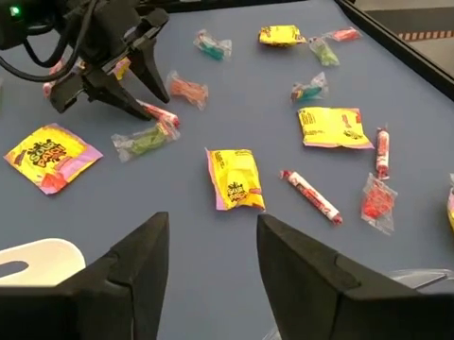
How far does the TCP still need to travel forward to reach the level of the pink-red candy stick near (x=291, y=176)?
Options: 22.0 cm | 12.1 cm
22.0 cm
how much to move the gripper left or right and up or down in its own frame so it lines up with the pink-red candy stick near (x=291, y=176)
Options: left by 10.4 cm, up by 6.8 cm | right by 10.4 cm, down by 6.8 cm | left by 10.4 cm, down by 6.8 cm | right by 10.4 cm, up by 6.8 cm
right by 10.4 cm, down by 6.8 cm
